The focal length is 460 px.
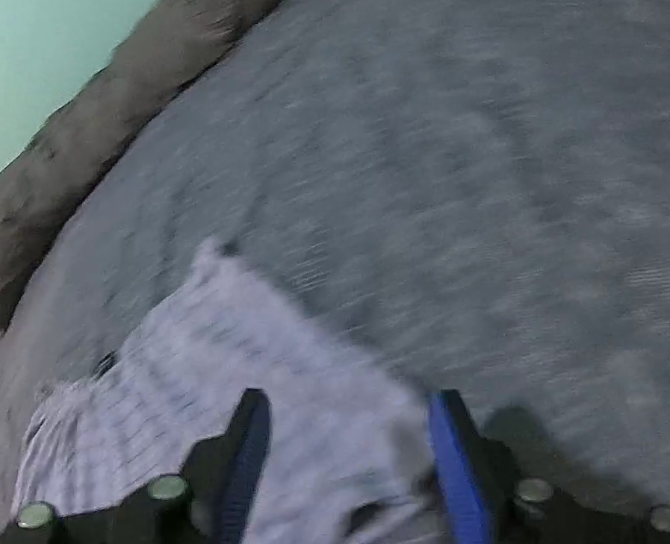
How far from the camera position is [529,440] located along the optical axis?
12.1cm

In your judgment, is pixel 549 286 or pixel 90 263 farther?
pixel 90 263

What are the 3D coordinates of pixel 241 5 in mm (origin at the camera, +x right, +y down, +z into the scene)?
(-162, -455, 685)

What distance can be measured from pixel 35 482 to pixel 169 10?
31.80 inches

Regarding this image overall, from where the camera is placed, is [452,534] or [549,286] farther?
[549,286]

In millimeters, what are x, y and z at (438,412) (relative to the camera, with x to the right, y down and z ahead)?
(24, 33, 103)

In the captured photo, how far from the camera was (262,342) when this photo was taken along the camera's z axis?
0.23 m

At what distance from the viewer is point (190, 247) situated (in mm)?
365

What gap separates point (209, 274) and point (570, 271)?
8.35 inches

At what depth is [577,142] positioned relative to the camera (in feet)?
0.54

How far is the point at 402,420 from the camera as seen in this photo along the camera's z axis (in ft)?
0.51

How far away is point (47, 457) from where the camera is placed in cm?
34.2

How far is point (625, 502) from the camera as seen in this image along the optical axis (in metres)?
0.09

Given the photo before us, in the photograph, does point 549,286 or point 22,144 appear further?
point 22,144

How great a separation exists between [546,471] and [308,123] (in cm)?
29.4

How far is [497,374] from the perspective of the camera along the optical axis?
141 millimetres

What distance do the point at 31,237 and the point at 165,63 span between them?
1.673 ft

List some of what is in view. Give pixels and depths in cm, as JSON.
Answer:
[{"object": "shorts", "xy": [231, 369], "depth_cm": 23.2}]
